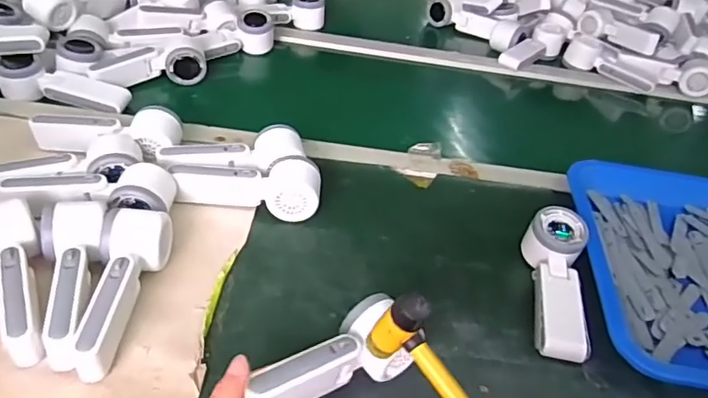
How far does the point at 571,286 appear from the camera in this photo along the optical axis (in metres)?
0.558

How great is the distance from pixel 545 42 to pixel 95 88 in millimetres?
791

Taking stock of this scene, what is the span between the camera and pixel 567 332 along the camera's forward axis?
520mm

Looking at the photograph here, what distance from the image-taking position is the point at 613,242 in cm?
63.0

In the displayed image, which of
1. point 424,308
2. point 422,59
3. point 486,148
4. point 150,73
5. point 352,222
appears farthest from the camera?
point 486,148

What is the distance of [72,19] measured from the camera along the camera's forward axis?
0.809 m

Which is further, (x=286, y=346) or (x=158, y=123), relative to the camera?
(x=158, y=123)

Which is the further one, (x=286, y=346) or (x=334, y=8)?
(x=334, y=8)

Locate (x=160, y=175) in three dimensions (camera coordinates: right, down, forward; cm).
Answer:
(-20.6, -2.5, 58.6)

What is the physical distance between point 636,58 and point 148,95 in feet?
2.813

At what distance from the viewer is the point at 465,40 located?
1.106 m

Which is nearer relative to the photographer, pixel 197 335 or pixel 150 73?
pixel 197 335

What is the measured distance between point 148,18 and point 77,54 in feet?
0.470

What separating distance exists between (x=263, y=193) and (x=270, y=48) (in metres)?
0.399

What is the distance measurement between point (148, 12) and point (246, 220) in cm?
45.2

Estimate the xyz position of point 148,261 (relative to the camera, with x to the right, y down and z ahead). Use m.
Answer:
(-0.192, 0.059, 0.516)

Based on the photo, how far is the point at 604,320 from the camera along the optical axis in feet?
1.734

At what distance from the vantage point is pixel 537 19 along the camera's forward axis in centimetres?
113.0

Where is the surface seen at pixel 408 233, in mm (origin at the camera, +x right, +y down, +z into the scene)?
(64, 40, 637)

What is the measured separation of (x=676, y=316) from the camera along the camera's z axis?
0.570 meters

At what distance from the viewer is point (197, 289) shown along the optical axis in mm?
530

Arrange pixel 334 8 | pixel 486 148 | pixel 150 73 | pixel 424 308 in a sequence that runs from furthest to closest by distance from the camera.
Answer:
1. pixel 486 148
2. pixel 334 8
3. pixel 150 73
4. pixel 424 308

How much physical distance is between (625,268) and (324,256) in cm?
32.8
